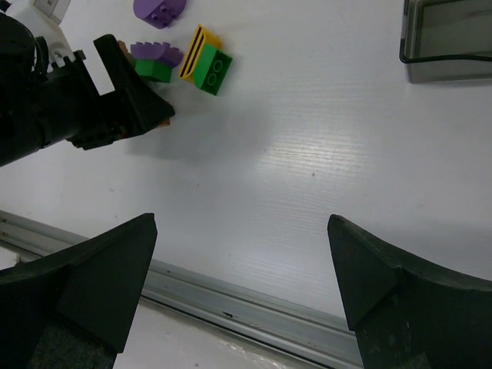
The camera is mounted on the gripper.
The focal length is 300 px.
Would nudging the purple lego at (157, 13) a little to the left in the camera's view make the gap between the purple lego at (157, 13) and the gripper larger or smaller?
Larger.
With the picture turned half a revolution, where would the gripper lie relative to the purple lego at (157, 13), right or left?
Left.
